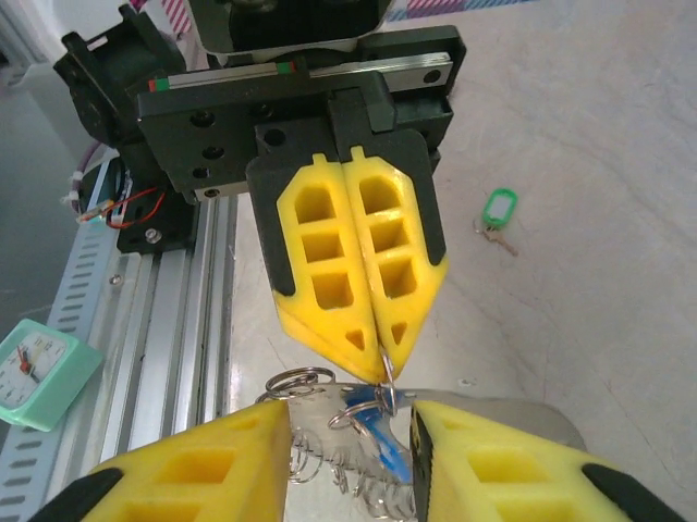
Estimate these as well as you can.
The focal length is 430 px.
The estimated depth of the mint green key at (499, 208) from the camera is 14.6 in.
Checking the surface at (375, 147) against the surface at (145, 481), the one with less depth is the surface at (145, 481).
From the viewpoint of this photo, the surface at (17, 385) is 11.4 in away.
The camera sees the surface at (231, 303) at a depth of 13.6 in.
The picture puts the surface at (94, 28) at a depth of 12.2 in.
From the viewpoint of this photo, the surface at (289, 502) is 10.1 in away.
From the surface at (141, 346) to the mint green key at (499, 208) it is 12.5 in.
